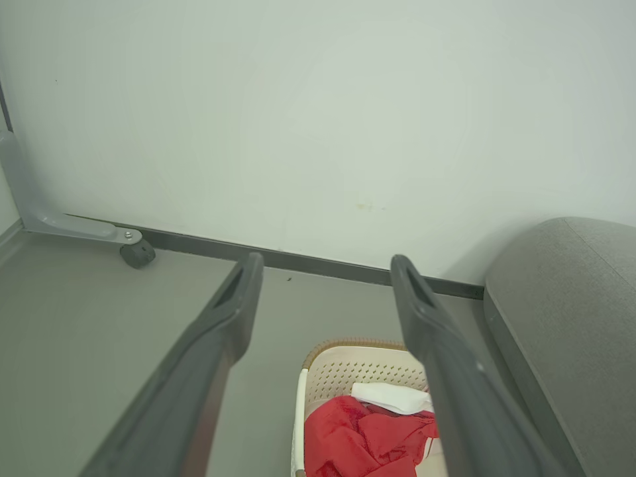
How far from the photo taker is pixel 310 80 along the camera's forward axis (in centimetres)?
52.0

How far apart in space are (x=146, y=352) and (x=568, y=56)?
83.8cm

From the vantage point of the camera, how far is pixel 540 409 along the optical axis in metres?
0.53

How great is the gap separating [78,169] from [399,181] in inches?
24.21

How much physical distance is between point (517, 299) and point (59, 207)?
94.7cm

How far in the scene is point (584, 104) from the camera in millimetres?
535

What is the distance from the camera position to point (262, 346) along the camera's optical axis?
58.7cm

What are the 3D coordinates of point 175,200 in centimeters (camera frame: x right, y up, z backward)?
(-28.3, 7.6, -64.9)

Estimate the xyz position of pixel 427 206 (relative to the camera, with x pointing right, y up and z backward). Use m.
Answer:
(0.231, 0.066, -0.665)

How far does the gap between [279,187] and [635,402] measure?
646mm

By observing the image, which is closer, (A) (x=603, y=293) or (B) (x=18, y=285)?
(A) (x=603, y=293)

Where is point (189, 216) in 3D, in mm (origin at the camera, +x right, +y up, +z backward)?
(-266, 44, -675)

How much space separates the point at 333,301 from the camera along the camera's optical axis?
0.72 metres

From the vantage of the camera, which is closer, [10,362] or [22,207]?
[10,362]

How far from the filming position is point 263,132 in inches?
22.43

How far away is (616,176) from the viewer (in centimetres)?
61.5

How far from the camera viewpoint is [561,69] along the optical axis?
505 millimetres

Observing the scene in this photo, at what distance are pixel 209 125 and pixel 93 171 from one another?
0.822 ft

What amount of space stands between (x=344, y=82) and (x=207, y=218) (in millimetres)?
380

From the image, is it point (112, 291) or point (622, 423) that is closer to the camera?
point (622, 423)

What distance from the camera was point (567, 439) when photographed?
0.46 meters

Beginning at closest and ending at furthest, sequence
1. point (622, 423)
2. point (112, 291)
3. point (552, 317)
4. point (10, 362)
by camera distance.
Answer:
point (622, 423), point (10, 362), point (552, 317), point (112, 291)

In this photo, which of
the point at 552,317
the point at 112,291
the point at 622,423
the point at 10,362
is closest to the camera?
the point at 622,423
